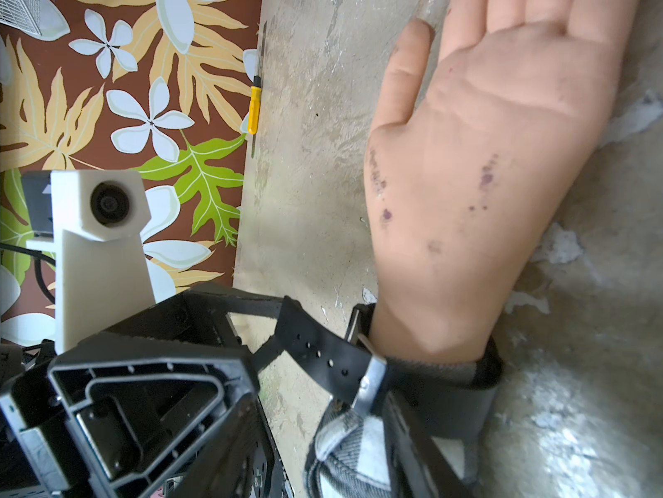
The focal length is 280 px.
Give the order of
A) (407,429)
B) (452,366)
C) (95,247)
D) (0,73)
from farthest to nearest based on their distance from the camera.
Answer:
1. (0,73)
2. (95,247)
3. (452,366)
4. (407,429)

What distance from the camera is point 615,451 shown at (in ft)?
0.30

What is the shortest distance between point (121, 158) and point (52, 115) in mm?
113

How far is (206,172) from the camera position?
599mm

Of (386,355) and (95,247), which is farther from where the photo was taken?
(95,247)

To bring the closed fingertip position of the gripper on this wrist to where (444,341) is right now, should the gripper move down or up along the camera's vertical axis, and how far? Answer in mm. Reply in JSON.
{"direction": "up", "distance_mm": 20}

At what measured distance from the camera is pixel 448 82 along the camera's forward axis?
111 mm

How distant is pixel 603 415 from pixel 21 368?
27.2cm

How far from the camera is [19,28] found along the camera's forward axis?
401 millimetres

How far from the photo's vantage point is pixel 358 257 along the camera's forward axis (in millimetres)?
214

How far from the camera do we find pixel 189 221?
60.2 cm

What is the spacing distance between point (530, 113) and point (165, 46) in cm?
66.3

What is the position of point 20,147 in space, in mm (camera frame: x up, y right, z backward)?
(161, -533, -447)

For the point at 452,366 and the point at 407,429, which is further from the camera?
the point at 452,366

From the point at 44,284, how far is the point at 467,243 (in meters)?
0.71

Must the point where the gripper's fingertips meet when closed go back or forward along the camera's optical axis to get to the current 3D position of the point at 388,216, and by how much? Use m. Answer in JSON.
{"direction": "forward", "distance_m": 0.020}

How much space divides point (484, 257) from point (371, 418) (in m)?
0.07

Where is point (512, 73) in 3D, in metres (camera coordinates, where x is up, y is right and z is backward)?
(0.053, 0.058, -0.093)

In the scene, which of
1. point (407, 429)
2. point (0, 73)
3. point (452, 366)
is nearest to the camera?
point (407, 429)

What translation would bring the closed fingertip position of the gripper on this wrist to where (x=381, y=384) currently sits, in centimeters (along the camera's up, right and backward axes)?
(0.6, 2.2, -0.5)

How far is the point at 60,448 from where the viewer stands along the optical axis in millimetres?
107

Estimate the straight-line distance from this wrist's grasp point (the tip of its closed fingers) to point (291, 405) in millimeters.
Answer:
243

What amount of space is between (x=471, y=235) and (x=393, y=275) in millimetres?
31

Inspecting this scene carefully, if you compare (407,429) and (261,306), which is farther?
(261,306)

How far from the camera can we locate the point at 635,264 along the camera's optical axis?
0.09 metres

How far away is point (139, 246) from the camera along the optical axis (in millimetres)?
157

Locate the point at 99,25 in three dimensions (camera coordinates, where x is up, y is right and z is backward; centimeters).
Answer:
(36.7, -41.0, -46.8)
